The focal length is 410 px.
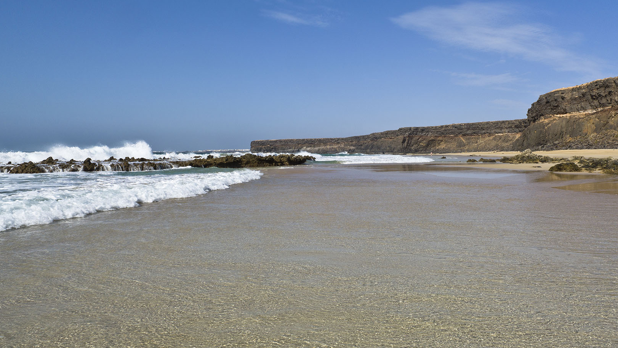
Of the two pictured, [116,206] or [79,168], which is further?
[79,168]

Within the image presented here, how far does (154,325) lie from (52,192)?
7304 millimetres

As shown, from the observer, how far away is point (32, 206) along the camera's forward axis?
600cm

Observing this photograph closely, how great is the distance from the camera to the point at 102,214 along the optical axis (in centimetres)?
630

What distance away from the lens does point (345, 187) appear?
34.5 ft

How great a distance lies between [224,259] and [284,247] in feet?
2.02

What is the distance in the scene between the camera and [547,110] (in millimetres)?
64852

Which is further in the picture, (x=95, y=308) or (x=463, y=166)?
(x=463, y=166)

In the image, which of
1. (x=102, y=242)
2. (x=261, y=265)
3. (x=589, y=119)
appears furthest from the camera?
(x=589, y=119)

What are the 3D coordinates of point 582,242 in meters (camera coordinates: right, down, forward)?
(2.55, 0.64, 3.71)

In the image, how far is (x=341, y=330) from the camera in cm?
194

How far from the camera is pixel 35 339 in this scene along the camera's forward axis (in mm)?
1952

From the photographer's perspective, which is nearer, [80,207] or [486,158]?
[80,207]

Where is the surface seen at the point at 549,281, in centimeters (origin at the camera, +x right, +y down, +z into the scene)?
(158, 70, 261)

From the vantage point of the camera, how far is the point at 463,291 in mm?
2460

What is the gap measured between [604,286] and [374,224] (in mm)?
2746

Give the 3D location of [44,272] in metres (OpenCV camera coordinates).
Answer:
(-1.96, 0.74, 3.13)

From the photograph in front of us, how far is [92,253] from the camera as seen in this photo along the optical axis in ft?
12.2

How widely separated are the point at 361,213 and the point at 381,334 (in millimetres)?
4099

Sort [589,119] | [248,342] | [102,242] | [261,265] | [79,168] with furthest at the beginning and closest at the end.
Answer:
[589,119] > [79,168] > [102,242] > [261,265] > [248,342]

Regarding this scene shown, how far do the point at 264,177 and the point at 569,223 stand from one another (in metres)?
11.9

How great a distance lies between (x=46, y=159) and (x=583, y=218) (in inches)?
1061

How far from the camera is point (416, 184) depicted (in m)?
11.0
